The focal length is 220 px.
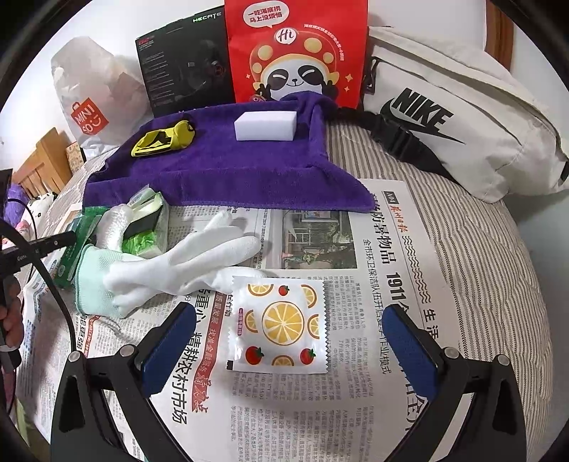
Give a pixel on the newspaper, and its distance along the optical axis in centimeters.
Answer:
[391,284], 15.3 centimeters

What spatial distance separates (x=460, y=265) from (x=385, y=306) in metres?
0.098

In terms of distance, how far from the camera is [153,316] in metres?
0.141

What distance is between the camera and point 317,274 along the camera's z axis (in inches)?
6.43

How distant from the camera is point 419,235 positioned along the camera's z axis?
18.1 cm

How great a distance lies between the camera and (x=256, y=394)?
10.5cm

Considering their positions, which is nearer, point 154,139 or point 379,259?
point 379,259

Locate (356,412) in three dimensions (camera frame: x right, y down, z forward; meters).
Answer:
(0.039, 0.100, 0.095)

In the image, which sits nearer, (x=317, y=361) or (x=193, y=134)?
(x=317, y=361)

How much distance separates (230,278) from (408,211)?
7.12 inches

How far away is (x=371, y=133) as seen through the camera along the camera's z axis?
0.973 ft

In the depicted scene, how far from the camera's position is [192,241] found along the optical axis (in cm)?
13.8

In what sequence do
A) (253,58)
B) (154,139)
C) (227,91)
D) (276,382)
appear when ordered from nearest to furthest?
(276,382) → (253,58) → (154,139) → (227,91)

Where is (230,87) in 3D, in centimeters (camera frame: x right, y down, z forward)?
(-11.1, -29.0, 32.4)

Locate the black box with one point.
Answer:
[185,60]

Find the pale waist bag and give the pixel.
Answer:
(462, 117)

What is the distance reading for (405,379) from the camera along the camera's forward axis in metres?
0.106

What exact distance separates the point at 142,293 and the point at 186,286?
39mm

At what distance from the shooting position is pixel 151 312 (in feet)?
0.470

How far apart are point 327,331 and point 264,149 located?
0.228 metres
